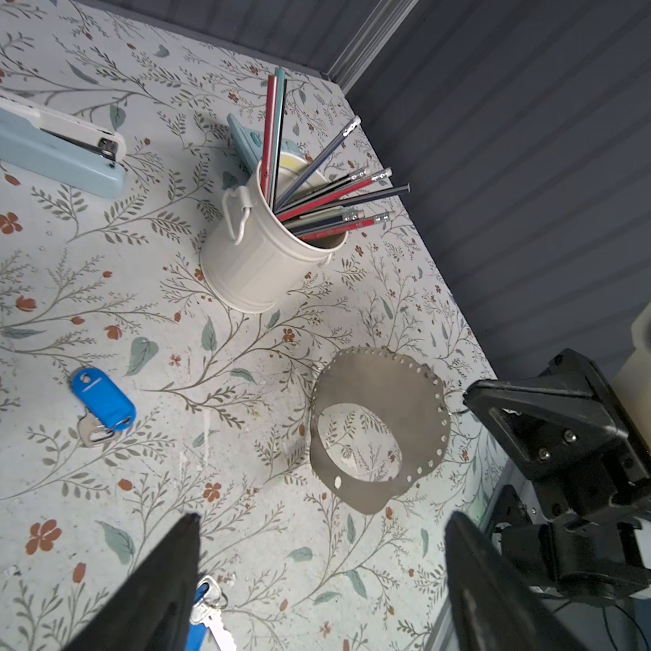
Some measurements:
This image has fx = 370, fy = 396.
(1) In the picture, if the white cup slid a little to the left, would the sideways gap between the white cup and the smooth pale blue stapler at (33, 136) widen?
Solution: No.
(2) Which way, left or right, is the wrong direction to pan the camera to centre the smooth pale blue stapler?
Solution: Right.
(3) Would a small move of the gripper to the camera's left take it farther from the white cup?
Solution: No.
